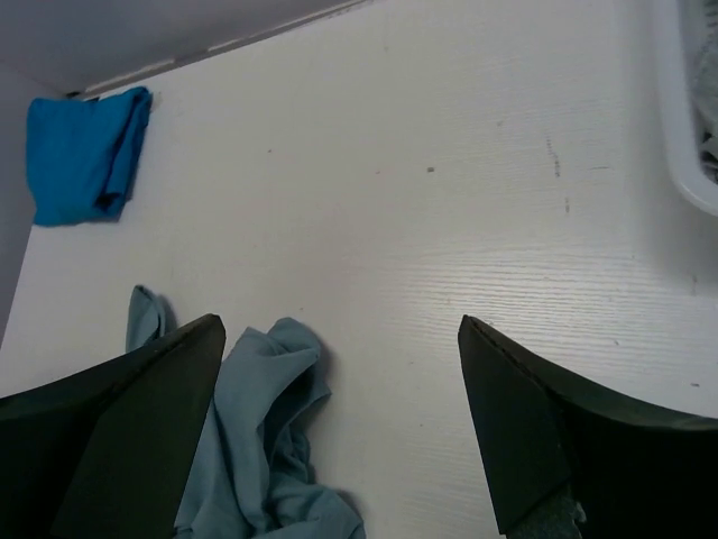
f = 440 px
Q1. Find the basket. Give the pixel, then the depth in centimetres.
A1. [690, 146], 23 cm

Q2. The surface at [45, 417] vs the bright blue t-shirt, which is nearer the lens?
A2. surface at [45, 417]

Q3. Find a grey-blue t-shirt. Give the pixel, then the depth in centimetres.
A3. [264, 438], 37 cm

